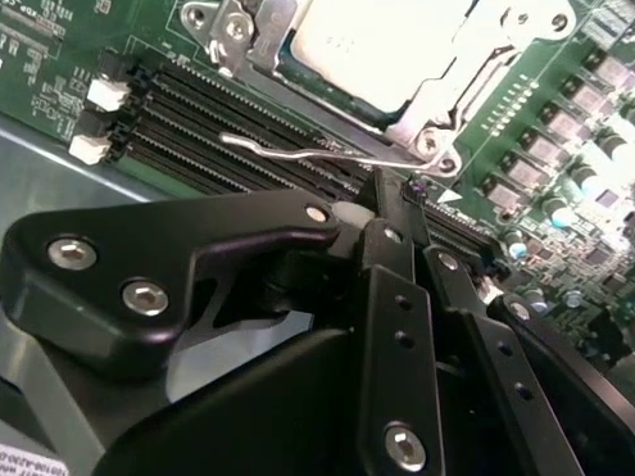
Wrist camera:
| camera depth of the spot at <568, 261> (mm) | 195 |
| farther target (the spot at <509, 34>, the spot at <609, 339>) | spot at <609, 339> |
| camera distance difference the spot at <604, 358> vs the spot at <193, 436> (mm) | 136 |
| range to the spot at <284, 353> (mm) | 80 |
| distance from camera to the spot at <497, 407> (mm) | 78 |
